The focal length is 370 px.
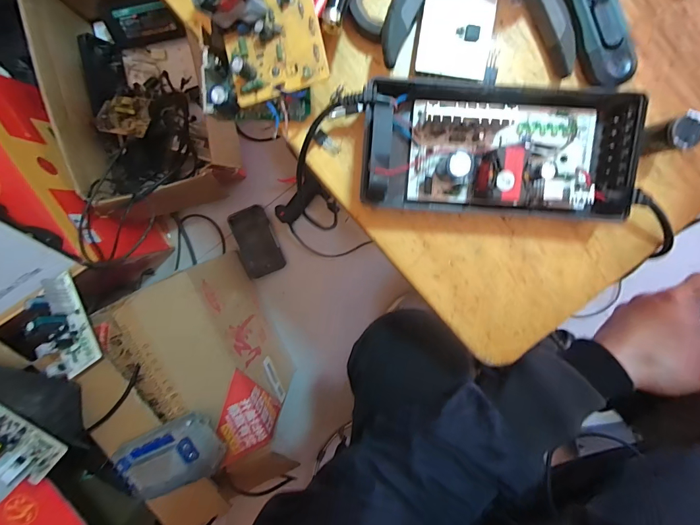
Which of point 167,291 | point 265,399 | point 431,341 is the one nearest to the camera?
point 431,341

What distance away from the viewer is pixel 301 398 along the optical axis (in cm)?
86.1

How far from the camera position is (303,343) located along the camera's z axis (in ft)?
2.87

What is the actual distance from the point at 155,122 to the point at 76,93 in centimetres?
13.3

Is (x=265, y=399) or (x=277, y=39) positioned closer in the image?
(x=277, y=39)

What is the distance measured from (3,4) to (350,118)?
3.003 ft

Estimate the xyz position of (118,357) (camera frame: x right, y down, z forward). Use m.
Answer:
(-0.346, 0.142, 0.554)

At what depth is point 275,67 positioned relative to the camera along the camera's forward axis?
0.24 metres

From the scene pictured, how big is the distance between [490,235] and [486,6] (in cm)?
15.5

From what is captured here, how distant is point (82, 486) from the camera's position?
78.6 centimetres

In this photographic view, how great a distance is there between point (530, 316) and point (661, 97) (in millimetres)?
182

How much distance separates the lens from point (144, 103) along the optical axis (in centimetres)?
74.5

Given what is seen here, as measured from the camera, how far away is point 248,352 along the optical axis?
0.66 meters

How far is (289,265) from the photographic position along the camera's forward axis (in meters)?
0.85

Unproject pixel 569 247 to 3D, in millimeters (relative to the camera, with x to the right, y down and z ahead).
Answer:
(167, -11, 282)

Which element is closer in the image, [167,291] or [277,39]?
[277,39]

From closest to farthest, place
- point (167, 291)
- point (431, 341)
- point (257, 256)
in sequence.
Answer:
point (431, 341)
point (167, 291)
point (257, 256)

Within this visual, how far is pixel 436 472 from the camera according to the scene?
30.4 centimetres

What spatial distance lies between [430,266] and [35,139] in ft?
2.38

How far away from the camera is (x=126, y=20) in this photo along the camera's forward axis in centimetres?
71.8

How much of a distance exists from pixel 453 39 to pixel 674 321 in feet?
0.94

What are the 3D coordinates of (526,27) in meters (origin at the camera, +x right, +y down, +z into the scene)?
(0.125, -0.167, 0.262)

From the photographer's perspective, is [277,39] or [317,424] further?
[317,424]
